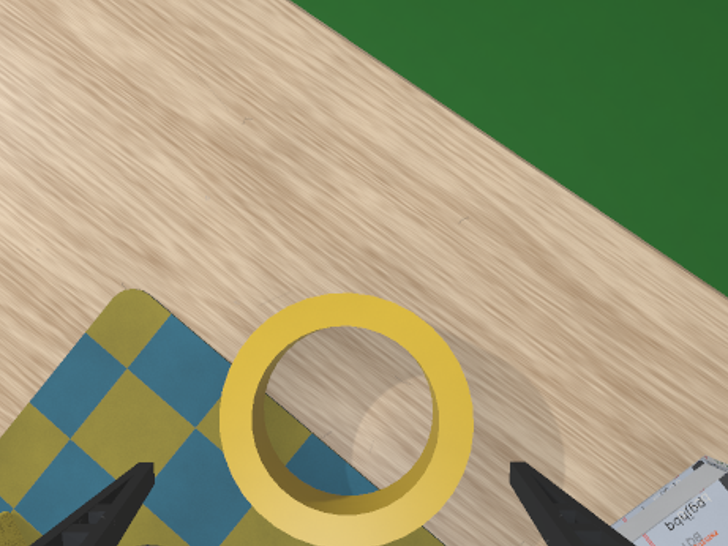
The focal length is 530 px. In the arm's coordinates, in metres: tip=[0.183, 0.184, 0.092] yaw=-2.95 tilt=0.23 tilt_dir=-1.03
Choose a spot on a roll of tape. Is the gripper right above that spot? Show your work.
Roll of tape: pixel (310, 502)
Where the gripper would land: (349, 410)
Error right in the picture ≈ -0.016 m
Error up in the picture ≈ -0.035 m
Picture right, in the arm's axes = (cos(yaw), sin(yaw)) = (cos(-2.95), sin(-2.95)) = (-0.982, -0.190)
Picture up, in the arm's axes = (-sin(yaw), cos(yaw)) = (0.190, -0.982)
Move = error right × picture right + error up × picture up = -0.016 × (-0.982, -0.190) + (-0.035) × (0.190, -0.982) = (0.009, 0.037) m
New position = tip + move = (0.183, 0.184) + (0.009, 0.037) = (0.192, 0.221) m
Distance to move = √(0.009² + 0.037²) = 0.038 m
Lined up (within 0.02 m)? 0.038 ≥ 0.02, so no
